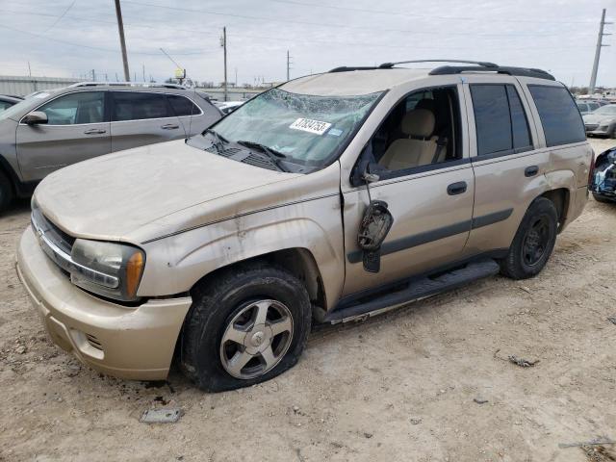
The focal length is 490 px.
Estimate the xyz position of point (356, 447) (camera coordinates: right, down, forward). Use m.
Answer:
(0.24, 1.07, 2.43)

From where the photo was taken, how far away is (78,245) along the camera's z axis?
2.38m

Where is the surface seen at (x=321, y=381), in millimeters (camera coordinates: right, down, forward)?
(84, 902, 2947)

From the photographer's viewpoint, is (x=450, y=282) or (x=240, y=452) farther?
(x=450, y=282)

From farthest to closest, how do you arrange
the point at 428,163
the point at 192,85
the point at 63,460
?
the point at 192,85, the point at 428,163, the point at 63,460

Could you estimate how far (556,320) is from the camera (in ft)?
12.8

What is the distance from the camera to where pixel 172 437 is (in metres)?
2.45

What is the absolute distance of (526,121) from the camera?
13.3ft

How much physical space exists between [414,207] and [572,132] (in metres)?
2.28

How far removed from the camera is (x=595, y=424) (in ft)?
8.75

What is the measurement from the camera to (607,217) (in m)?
7.11

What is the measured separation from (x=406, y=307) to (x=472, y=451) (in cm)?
161

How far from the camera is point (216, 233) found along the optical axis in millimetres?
2455

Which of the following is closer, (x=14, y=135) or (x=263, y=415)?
(x=263, y=415)

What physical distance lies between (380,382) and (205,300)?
47.3 inches

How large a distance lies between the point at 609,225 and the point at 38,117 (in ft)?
24.5

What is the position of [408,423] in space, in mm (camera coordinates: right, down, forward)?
(536, 1024, 2625)

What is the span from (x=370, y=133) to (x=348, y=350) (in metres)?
1.43

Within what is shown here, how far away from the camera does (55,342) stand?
8.63 feet

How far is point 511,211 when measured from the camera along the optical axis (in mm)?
3992

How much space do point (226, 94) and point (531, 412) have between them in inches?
1422

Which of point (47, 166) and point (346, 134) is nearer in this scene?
point (346, 134)

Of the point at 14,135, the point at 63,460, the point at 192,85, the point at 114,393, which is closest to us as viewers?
the point at 63,460
